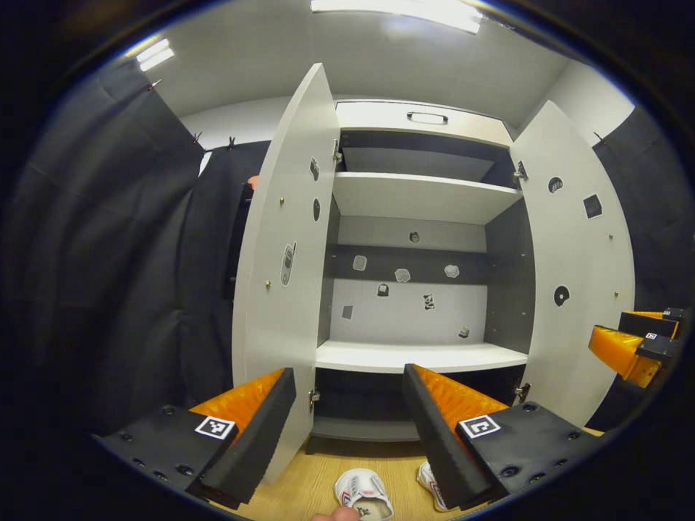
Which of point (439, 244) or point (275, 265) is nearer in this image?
point (275, 265)

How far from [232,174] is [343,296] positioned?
0.95 m

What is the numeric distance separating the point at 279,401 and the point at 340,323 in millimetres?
630

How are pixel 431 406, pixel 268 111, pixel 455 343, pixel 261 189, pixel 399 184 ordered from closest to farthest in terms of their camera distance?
1. pixel 431 406
2. pixel 261 189
3. pixel 399 184
4. pixel 455 343
5. pixel 268 111

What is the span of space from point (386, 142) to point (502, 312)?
0.66m

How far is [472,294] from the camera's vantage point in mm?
683

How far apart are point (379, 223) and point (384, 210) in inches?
2.66

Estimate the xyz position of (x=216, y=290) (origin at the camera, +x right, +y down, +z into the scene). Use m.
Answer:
(-0.592, 0.151, 0.917)

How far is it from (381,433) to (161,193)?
1220mm

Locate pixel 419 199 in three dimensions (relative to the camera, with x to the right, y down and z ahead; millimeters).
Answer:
(201, -195, 605)

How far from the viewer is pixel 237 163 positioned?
3.508 ft

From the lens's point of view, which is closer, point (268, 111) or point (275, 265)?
point (275, 265)

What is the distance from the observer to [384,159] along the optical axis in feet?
2.22

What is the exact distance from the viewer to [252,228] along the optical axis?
198mm

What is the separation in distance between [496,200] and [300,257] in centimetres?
55.8

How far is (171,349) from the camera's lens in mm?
683

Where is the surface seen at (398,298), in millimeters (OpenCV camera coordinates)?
(162, 137, 714)

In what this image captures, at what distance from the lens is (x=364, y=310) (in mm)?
721

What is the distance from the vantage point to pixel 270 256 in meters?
0.23

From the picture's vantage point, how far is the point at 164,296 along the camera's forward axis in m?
0.72

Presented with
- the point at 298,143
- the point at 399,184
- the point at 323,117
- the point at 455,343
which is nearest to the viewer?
the point at 298,143

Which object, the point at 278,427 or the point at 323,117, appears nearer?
the point at 278,427

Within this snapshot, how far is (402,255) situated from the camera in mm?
737
